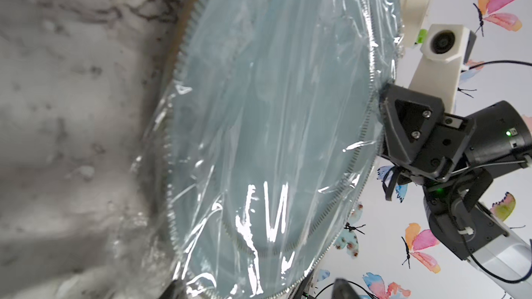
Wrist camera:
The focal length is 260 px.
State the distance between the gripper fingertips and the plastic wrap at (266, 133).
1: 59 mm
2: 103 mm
1: 59 mm
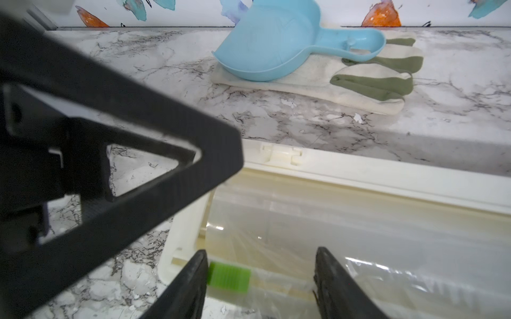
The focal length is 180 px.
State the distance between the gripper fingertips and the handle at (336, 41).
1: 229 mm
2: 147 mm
1: 229 mm
